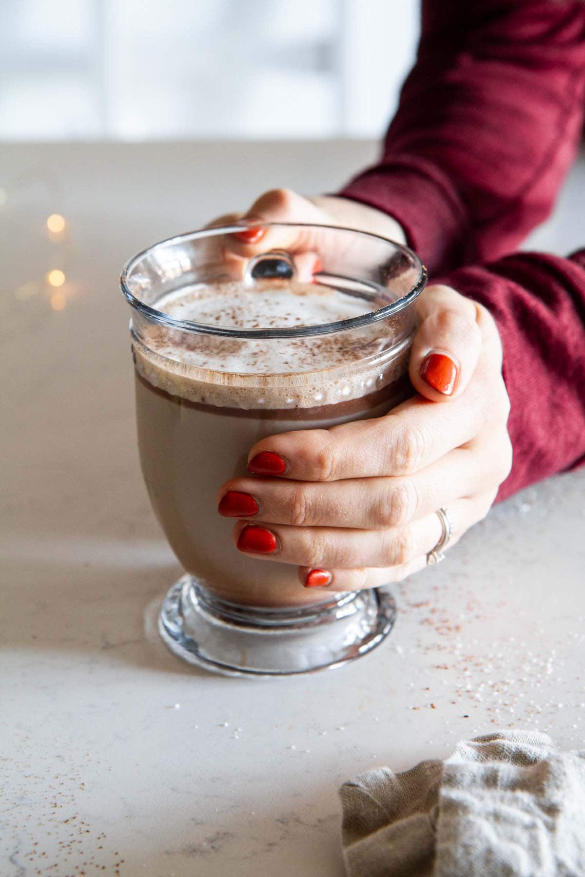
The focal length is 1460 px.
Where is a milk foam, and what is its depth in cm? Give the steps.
Pixel: (268, 356)
Edge pixels: (134, 346), (405, 351)
Apparent size = sqrt((405 - 134)^2 + (351 - 346)^2) = 271 px
Physical size: about 8.2 cm
Distance from the camera = focal length * physical size / apparent size = 1460 * 8.2 / 271 = 44.2 cm
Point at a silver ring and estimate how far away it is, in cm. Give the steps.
Pixel: (443, 539)
Edge pixels: (429, 565), (447, 511)
Apparent size = sqrt((447 - 429)^2 + (565 - 511)^2) = 57 px
Physical size: about 1.9 cm
Distance from the camera = focal length * physical size / apparent size = 1460 * 1.9 / 57 = 48.7 cm
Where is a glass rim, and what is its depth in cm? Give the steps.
Pixel: (281, 331)
Edge pixels: (120, 286), (423, 289)
Apparent size = sqrt((423 - 120)^2 + (289 - 286)^2) = 303 px
Physical size: about 9.0 cm
Distance from the camera = focal length * physical size / apparent size = 1460 * 9.0 / 303 = 43.4 cm
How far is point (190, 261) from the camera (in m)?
0.504
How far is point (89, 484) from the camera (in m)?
0.573
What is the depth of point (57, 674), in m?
0.472
